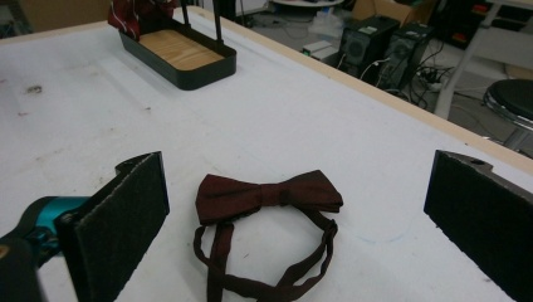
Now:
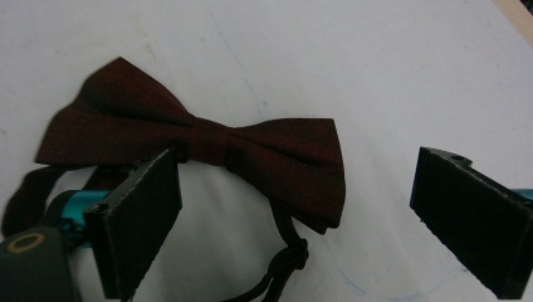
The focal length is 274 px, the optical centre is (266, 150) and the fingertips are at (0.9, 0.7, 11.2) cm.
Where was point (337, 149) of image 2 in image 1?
[327, 180]
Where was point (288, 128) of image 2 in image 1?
[301, 178]
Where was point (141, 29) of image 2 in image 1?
[207, 161]
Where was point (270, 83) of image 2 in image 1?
[281, 165]
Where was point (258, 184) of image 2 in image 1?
[298, 203]
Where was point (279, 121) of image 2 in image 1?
[296, 176]
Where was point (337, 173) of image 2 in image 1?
[333, 188]
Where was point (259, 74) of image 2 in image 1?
[274, 163]
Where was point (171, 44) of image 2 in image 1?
[225, 163]
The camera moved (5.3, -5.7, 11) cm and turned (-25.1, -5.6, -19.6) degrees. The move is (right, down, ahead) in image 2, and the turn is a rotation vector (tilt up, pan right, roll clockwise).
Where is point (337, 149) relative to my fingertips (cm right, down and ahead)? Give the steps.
Match in image 1: (327, 180)
Lens distortion: small
Corrected for the turn = (327, 180) rotated by (25.1, 5.6, 19.6) degrees = (365, 84)
Disparity in y = 84 - 149 = -65 px
Pixels from centre = 84 - 150 = -66 px
Depth = (focal length * move down - pixels from centre * move ahead) / disparity = (274 * (-5.7) - (-66) * 11) / (-65) = (-1561.8 - (-726)) / (-65) = -835.8 / (-65) = 12.9 cm
Right of the camera = (x - centre x) * depth / focal length = (337 - 266) * 12.9 / 274 = 3.3 cm
Down from the camera = (y - centre y) * depth / focal length = (149 - 150) * 12.9 / 274 = 0.0 cm
Offset = (right, down, depth) - fingertips = (3.3, 0.0, 12.9) - (0.9, 0.7, 11.2) = (2.4, -0.7, 1.7) cm
Would the fingertips close on that exact spot? no
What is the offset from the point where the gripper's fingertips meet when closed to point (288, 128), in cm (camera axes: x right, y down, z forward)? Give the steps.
Match in image 1: (301, 178)
Lens distortion: small
Corrected for the turn = (301, 178) rotated by (25.1, 5.6, 19.6) degrees = (340, 72)
Disparity in y = 72 - 128 = -56 px
Pixels from centre = 72 - 150 = -78 px
Depth = (focal length * move down - pixels from centre * move ahead) / disparity = (274 * (-5.7) - (-78) * 11) / (-56) = (-1561.8 - (-858)) / (-56) = -703.8 / (-56) = 12.6 cm
Right of the camera = (x - centre x) * depth / focal length = (288 - 266) * 12.6 / 274 = 1.0 cm
Down from the camera = (y - centre y) * depth / focal length = (128 - 150) * 12.6 / 274 = -1.0 cm
Offset = (right, down, depth) - fingertips = (1.0, -1.0, 12.6) - (0.9, 0.7, 11.2) = (0.1, -1.7, 1.4) cm
Would the fingertips close on that exact spot? no
